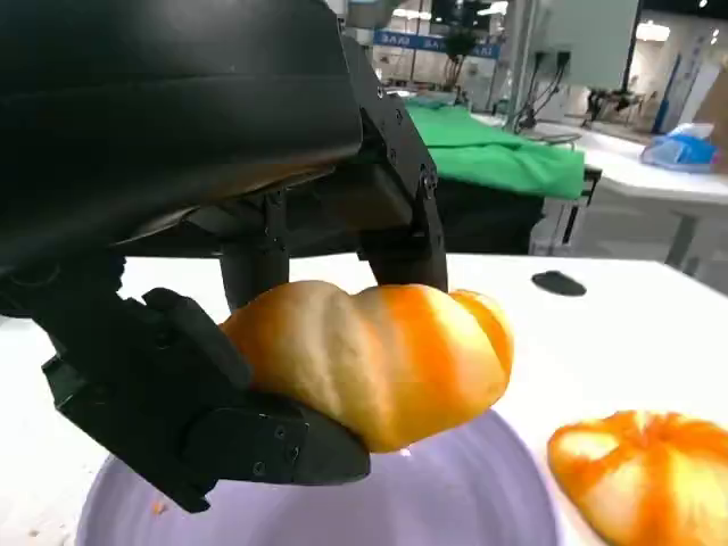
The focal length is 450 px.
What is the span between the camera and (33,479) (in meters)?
0.212

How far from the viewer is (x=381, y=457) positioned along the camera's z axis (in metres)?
0.241

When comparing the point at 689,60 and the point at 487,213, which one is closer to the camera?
the point at 487,213

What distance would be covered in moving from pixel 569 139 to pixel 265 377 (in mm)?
1021

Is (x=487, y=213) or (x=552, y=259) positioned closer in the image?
(x=552, y=259)

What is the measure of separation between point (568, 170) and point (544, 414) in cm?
50.9

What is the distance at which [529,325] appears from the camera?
39.9 centimetres

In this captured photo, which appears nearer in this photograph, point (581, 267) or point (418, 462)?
point (418, 462)

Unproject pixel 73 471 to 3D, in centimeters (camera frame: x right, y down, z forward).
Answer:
(-14.6, 9.8, 21.8)

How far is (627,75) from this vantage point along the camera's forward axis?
36.41 inches

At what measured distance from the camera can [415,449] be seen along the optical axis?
0.810 feet

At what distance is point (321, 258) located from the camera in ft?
1.628

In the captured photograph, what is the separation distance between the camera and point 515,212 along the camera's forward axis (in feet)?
2.351

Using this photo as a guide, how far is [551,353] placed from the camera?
1.178ft

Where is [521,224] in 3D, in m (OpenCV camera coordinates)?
(0.246, -0.082, 0.728)

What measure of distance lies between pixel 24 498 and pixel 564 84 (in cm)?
126.6

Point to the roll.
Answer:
(380, 360)

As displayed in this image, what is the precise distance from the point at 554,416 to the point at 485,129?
0.747m
